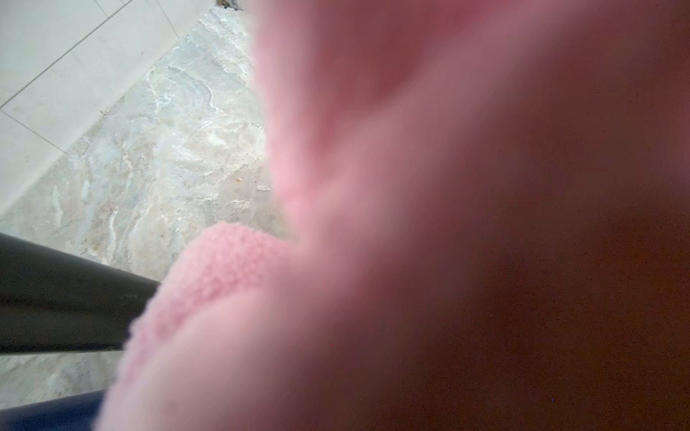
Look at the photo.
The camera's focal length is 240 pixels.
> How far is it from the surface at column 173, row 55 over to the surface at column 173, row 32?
0.064 m
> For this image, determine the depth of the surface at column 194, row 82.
0.431 m
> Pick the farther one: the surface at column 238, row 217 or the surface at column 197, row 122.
the surface at column 197, row 122
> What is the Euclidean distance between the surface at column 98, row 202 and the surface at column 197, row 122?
0.178 m
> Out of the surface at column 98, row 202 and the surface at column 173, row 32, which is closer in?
the surface at column 98, row 202
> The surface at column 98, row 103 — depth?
0.426 m
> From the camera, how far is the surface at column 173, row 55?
0.463 m
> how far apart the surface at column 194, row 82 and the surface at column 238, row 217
0.282 m
